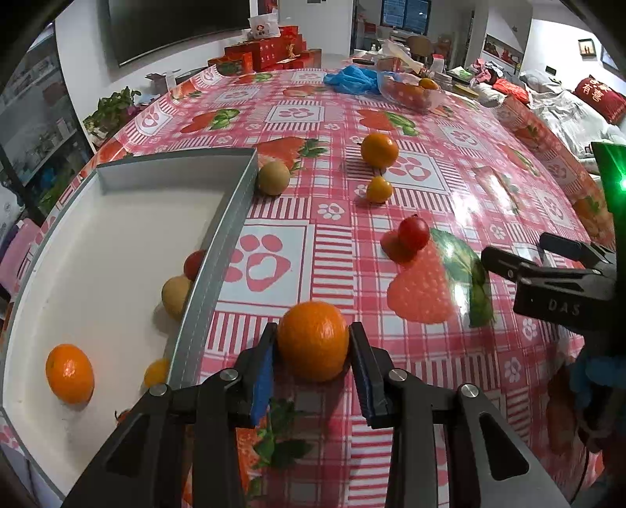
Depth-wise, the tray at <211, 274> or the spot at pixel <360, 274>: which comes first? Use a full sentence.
Of the tray at <211, 274> and the spot at pixel <360, 274>, the camera is closer to the tray at <211, 274>.
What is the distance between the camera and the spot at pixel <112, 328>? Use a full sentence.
The camera sees the spot at pixel <112, 328> at a depth of 11.7cm.
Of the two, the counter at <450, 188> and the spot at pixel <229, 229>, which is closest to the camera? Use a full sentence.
Between the counter at <450, 188> and the spot at pixel <229, 229>, the lens is nearest to the spot at pixel <229, 229>.
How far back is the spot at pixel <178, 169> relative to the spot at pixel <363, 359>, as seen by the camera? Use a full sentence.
The extra depth of the spot at pixel <178, 169> over the spot at pixel <363, 359> is 9.4cm.
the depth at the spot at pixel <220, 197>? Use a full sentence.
The camera is separated from the spot at pixel <220, 197> by 18.2cm.
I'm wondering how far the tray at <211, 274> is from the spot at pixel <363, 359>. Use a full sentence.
As the crow flies, the spot at pixel <363, 359> to the tray at <211, 274> is 8.9cm.
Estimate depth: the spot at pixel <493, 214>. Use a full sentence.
In this image, the depth of the spot at pixel <493, 214> is roughly 18.8cm.
